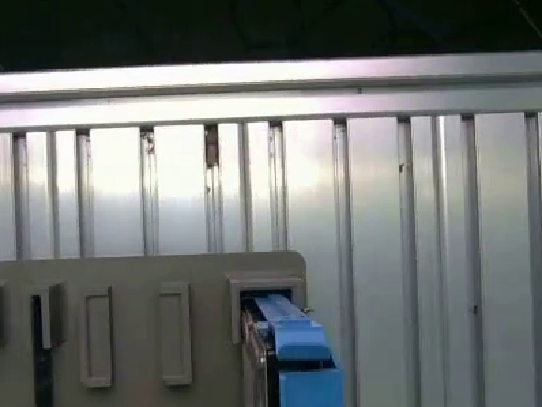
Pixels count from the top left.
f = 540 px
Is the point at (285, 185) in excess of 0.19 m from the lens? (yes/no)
Yes
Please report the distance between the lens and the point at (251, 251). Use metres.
0.329
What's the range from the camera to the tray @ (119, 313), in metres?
0.308
